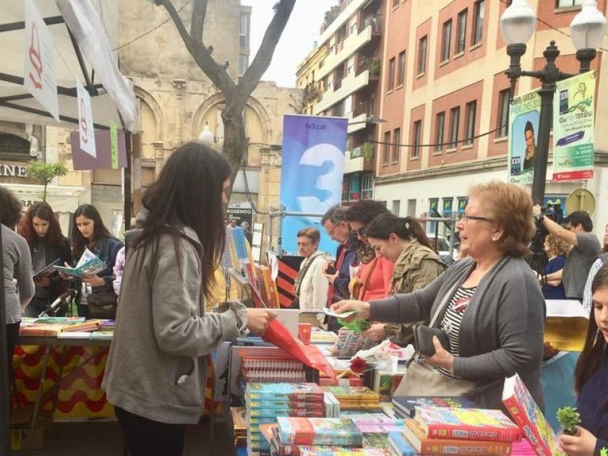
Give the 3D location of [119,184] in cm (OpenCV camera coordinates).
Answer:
(-851, -200, 2303)

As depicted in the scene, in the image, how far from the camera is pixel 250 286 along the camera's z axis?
8.57ft

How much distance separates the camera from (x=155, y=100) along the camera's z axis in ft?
83.5

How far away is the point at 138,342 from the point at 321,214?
21.7ft

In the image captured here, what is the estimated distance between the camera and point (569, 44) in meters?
16.4

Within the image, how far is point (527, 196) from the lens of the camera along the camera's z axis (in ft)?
7.35

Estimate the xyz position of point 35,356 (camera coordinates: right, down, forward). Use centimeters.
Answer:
(-222, 106, 406)

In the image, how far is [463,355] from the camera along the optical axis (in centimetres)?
218

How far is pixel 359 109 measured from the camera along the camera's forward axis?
3206 cm

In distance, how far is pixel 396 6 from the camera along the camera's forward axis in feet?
88.9

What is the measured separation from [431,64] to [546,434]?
23.1 metres

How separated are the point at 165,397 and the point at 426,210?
871 inches

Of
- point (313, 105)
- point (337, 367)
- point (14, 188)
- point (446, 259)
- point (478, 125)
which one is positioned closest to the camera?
point (337, 367)

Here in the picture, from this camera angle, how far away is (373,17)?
29445 mm

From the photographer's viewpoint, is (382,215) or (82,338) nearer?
(82,338)

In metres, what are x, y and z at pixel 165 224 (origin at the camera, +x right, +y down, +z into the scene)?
(-0.50, -0.01, 1.81)

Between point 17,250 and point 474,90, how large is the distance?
62.1 feet

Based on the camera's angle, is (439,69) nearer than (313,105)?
Yes

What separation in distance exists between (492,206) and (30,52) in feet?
6.49

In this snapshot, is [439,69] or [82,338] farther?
[439,69]

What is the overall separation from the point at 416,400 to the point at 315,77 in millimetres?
44058

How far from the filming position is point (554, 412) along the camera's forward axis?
3.07 m

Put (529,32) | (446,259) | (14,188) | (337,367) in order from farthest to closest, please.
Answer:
(14,188) → (446,259) → (529,32) → (337,367)
